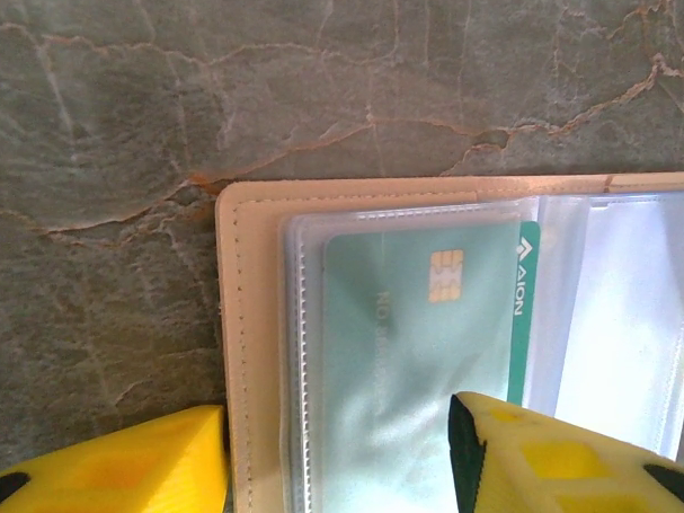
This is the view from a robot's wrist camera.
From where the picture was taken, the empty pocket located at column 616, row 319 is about 5 in away.
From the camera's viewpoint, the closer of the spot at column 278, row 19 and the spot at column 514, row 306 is the spot at column 278, row 19.
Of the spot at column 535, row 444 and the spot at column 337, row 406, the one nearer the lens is the spot at column 535, row 444.
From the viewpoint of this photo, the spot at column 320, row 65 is 3 in away.
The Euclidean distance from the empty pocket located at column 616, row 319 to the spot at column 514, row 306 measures 2 in.
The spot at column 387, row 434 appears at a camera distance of 4 in.
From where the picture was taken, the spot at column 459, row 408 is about 3 in away.
